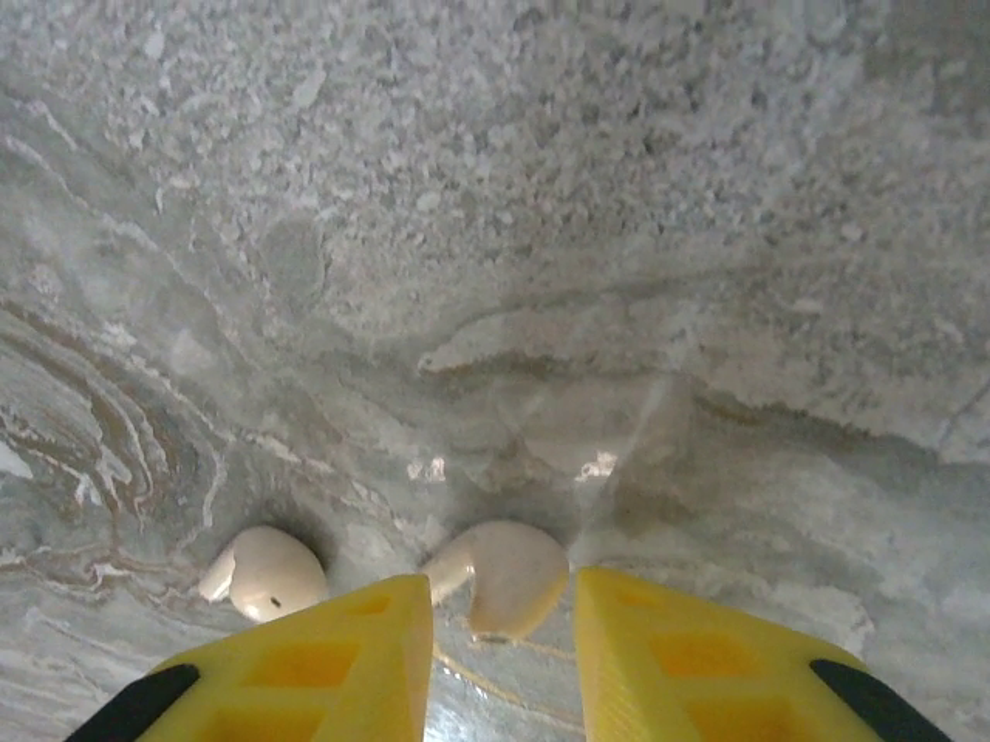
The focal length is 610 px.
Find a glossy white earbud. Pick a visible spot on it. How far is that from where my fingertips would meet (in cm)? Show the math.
Where the fingertips would meet: pixel (503, 600), depth ≈ 9.3 cm
Glossy white earbud: pixel (273, 578), depth ≈ 10.3 cm
Forward = object depth - fingertip depth = 10.3 - 9.3 = 1.0 cm
Right of the fingertips ≈ -3.9 cm
Down from the fingertips ≈ 0.0 cm
Total distance = √(forward² + right² + down²) = √(1.0² + (-3.9)² + 0.0²) = 4.0 cm
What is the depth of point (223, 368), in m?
0.10
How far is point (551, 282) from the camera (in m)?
0.08
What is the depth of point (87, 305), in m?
0.10
